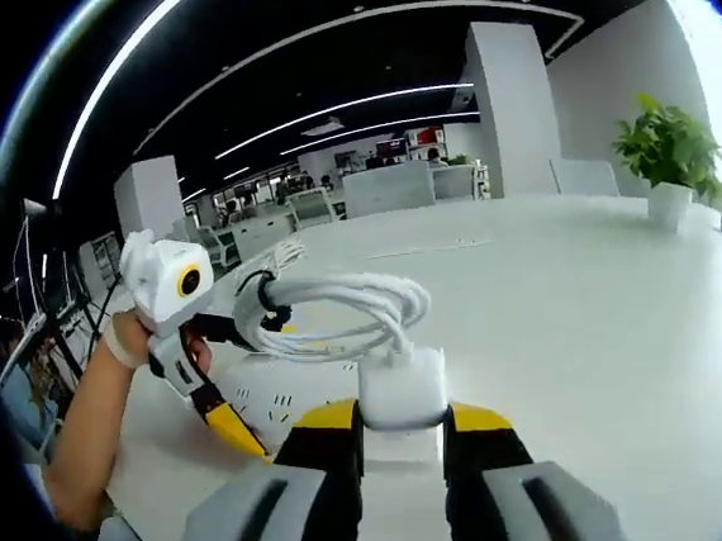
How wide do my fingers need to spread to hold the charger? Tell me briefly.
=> For the charger, the width is 3.7 cm.
